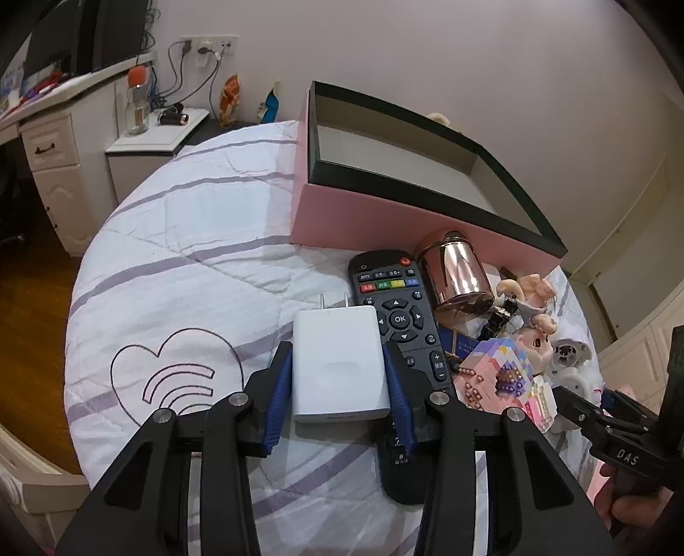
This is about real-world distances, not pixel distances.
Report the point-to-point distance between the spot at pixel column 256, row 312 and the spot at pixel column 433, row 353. The distance is about 93 mm.
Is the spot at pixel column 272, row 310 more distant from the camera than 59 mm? Yep.
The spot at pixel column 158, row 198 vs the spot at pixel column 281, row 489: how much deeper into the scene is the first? I'd say 68 mm.
